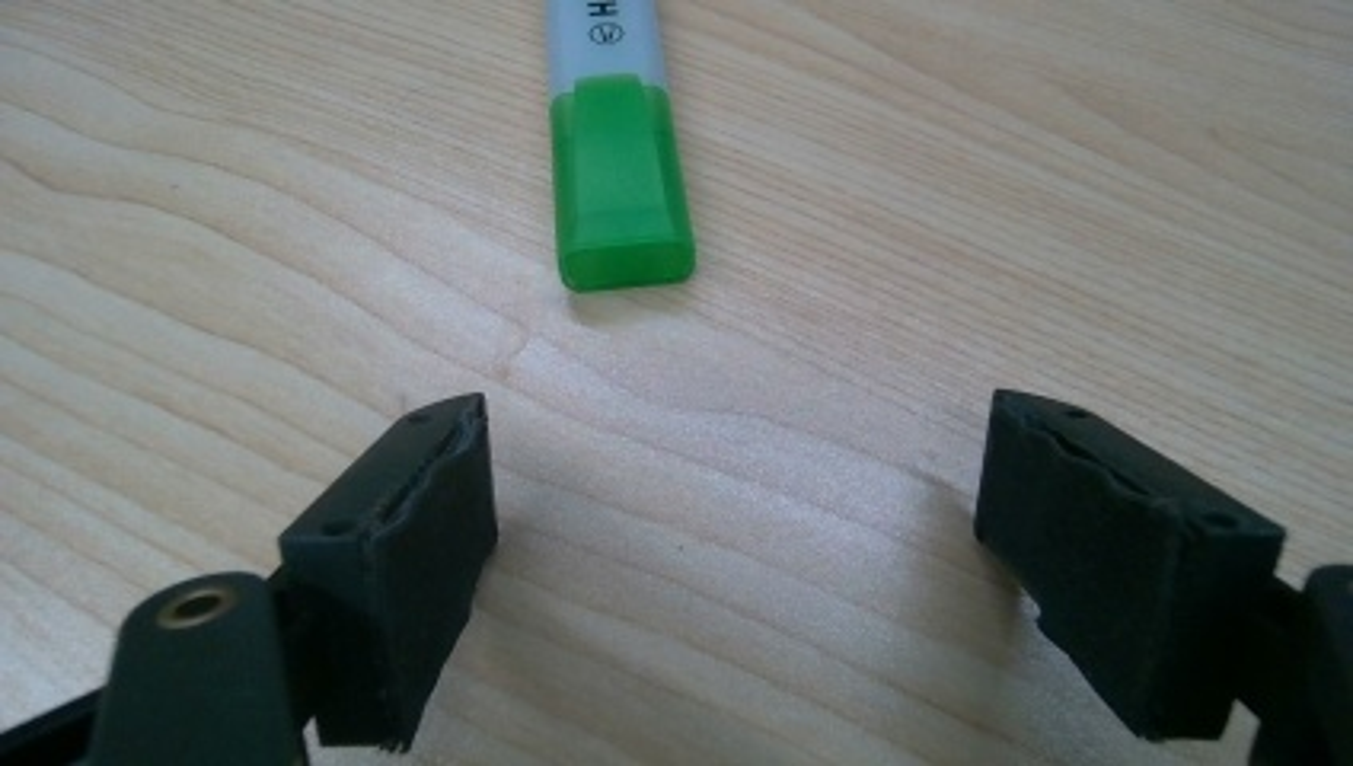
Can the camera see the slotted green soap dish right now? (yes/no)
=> no
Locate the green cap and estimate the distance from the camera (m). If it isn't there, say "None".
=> <623, 199>, 0.123m
